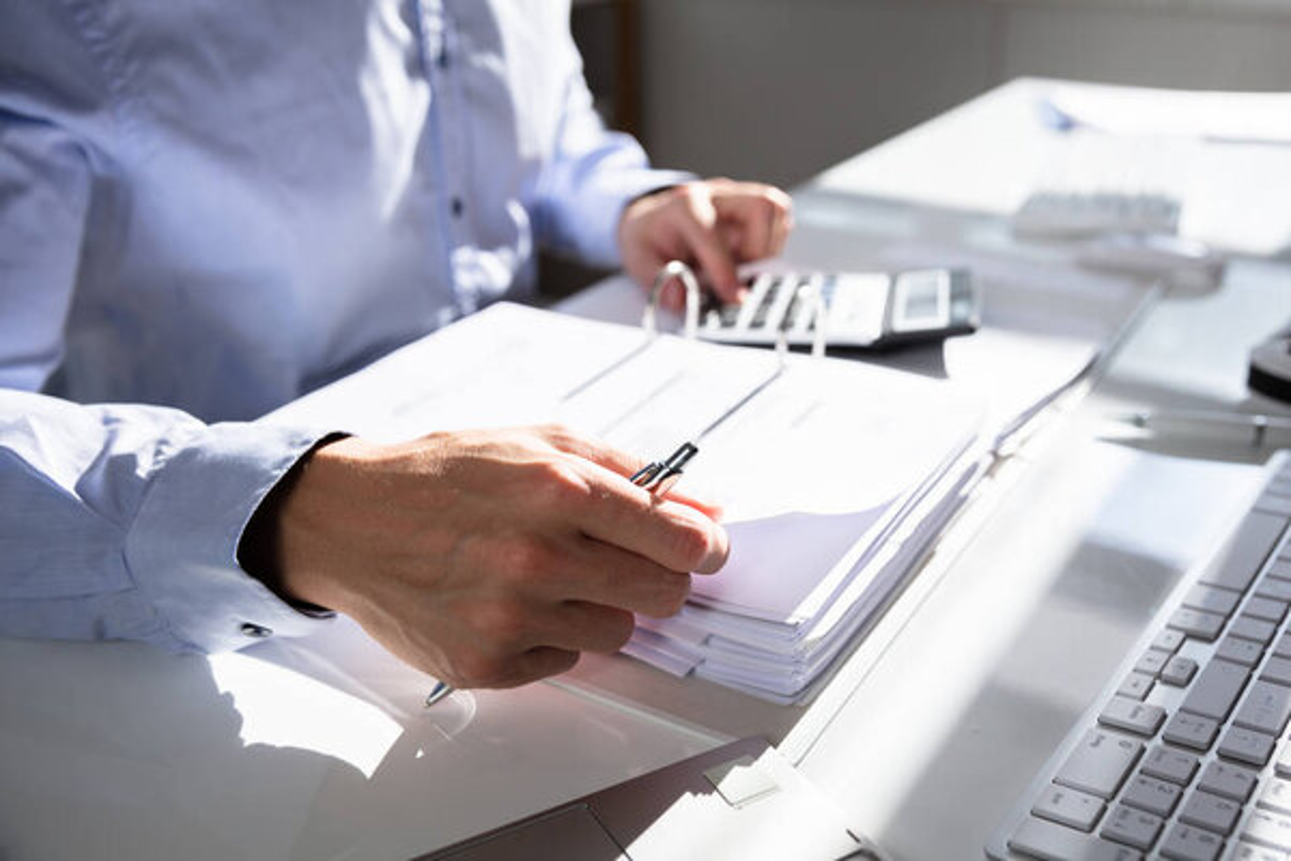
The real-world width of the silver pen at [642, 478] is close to 1.1cm.
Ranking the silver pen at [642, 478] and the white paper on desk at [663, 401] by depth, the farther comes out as the white paper on desk.
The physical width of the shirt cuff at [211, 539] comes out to 7.6cm.
